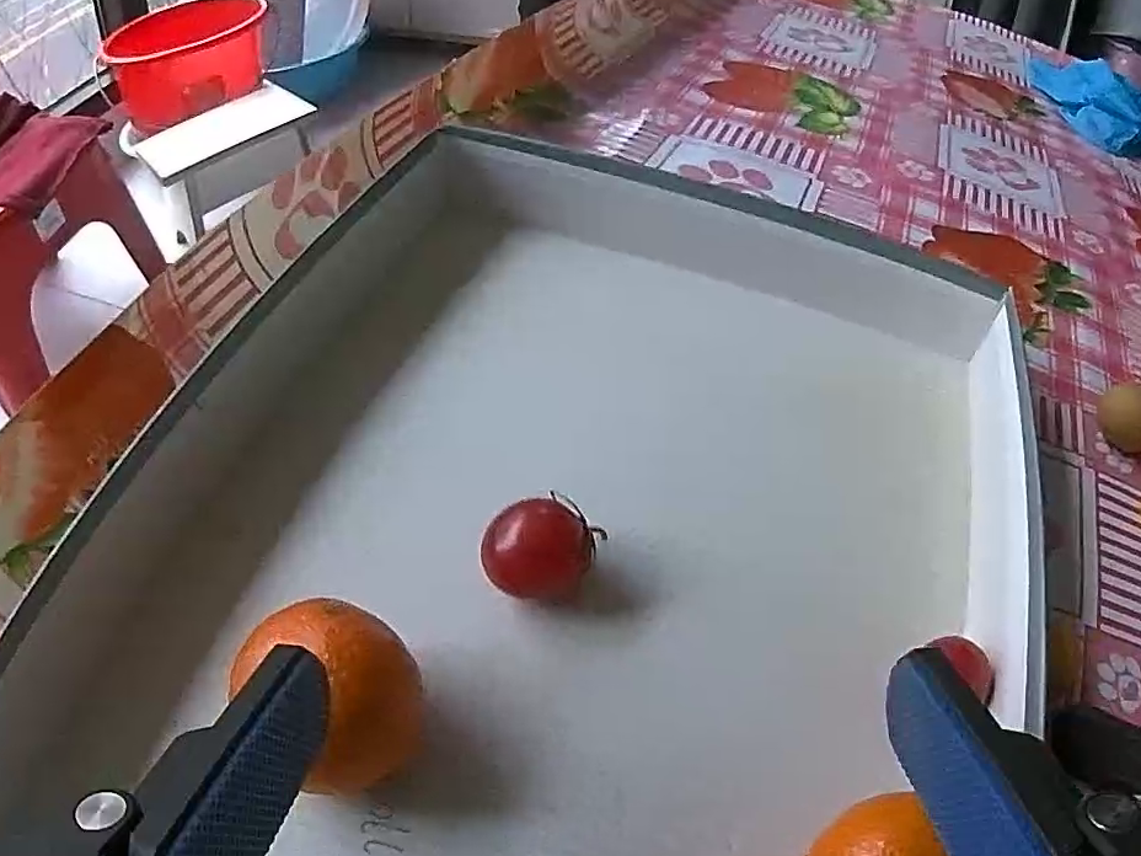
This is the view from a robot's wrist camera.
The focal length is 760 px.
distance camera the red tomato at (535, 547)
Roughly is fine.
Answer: That's 0.16 meters.
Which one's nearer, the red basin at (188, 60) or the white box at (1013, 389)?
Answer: the white box
